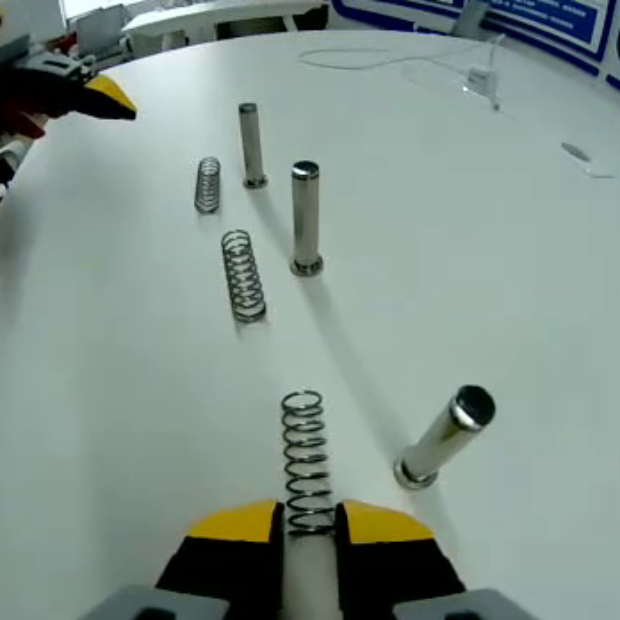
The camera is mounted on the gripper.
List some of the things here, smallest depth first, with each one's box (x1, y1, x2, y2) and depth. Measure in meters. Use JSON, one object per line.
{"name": "silver metal pin", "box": [394, 385, 495, 490], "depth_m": 0.082}
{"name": "silver metal pin", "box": [290, 160, 324, 276], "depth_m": 0.182}
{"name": "silver metal pin", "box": [239, 103, 267, 189], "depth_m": 0.194}
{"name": "gray mesh chair", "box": [216, 18, 287, 41], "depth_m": 2.074}

